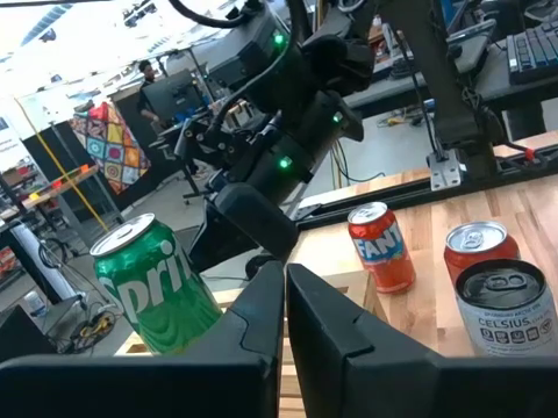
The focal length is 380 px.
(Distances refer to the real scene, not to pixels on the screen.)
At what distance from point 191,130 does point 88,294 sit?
359.9cm

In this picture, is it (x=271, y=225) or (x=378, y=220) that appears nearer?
(x=271, y=225)

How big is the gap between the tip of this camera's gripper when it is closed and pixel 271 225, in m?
0.15

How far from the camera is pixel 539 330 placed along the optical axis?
0.25 m

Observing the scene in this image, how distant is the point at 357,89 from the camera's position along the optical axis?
0.35 m

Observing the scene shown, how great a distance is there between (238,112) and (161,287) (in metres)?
0.20

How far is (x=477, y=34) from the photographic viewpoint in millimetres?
1200

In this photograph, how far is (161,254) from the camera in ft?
0.49

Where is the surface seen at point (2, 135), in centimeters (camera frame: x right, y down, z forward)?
(-365.0, -97.8, 467.6)

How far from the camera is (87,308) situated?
10.219 ft

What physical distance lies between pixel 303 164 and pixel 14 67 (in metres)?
5.87

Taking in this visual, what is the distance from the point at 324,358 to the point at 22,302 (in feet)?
12.53

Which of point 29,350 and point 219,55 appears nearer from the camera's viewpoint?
point 219,55

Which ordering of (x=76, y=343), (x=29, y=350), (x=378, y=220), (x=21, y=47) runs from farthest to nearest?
(x=21, y=47)
(x=76, y=343)
(x=29, y=350)
(x=378, y=220)

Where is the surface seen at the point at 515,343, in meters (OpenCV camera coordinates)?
(0.155, 0.089, 0.258)

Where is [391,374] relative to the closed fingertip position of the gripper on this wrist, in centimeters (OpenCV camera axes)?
(1.2, 0.0, -6.4)

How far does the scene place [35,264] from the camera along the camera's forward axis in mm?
3011

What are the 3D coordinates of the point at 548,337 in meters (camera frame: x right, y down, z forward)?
(0.175, 0.084, 0.258)

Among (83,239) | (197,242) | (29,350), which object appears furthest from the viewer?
(83,239)

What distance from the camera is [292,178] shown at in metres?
0.33

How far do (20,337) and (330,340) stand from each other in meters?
2.68

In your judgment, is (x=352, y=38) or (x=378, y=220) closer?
(x=352, y=38)

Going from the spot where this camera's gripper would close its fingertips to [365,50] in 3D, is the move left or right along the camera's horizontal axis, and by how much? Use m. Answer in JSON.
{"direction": "right", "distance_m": 0.072}

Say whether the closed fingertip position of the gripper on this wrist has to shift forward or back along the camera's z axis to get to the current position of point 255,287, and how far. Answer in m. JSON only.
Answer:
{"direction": "back", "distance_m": 0.024}

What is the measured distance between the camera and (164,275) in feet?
0.49

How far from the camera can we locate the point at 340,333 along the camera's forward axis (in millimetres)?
65

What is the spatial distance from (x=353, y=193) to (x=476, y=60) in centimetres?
48.1
